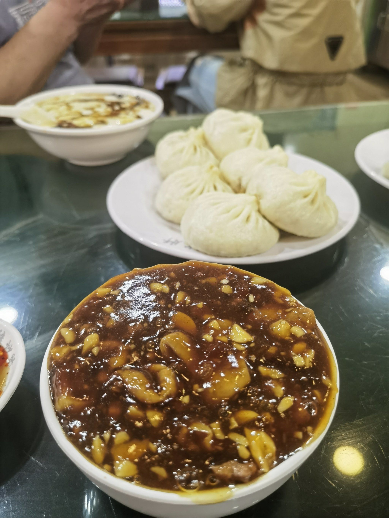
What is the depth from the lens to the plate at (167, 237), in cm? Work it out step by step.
Edge pixels: (108, 213), (359, 207)
True span across the line of sight ~ 21.0 cm
Apparent span = sqrt((359 - 108)**2 + (213 - 207)**2) = 251 px
Focal length ~ 400 px
Distance = focal length * true span / apparent span = 400 * 21.0 / 251 = 33.5 cm
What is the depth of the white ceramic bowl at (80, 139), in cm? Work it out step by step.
Edge pixels: (14, 123), (163, 110)
True span across the line of sight ~ 15.3 cm
Apparent span = sqrt((163 - 14)**2 + (123 - 110)**2) = 150 px
Distance = focal length * true span / apparent span = 400 * 15.3 / 150 = 40.8 cm
